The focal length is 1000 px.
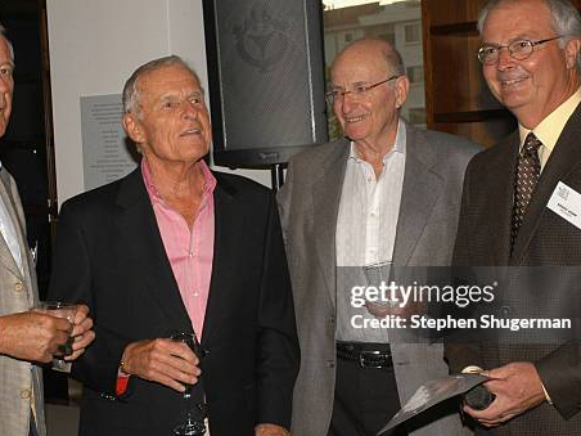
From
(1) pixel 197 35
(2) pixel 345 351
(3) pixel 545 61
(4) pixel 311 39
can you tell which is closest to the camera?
(3) pixel 545 61

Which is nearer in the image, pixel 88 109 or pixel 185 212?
pixel 185 212

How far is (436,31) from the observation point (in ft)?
19.5

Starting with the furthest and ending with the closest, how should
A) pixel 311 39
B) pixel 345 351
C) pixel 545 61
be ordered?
pixel 311 39, pixel 345 351, pixel 545 61

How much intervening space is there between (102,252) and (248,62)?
161 centimetres

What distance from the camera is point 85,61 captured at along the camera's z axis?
567 centimetres

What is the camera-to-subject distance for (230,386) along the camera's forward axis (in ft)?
9.85

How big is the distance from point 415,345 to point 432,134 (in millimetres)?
761

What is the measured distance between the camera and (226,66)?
4.42m

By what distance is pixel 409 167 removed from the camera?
3.40 meters

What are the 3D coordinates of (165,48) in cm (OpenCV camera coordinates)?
(-67, -91, 537)

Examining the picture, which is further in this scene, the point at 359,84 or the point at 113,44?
the point at 113,44

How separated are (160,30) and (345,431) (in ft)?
9.17

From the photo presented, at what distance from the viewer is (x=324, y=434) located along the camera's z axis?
10.9 feet

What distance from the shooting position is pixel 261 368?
3068 millimetres

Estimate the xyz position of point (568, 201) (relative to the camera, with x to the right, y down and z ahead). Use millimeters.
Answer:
(738, -44, 2670)

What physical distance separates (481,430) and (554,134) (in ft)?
2.87

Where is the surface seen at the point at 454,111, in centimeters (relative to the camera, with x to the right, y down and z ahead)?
(98, -64, 602)

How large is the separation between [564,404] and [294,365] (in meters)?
0.85

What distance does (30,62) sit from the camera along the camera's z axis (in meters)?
7.54

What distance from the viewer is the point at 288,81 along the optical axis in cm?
433

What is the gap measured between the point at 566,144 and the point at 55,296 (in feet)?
5.03

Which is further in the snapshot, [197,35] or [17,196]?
[197,35]
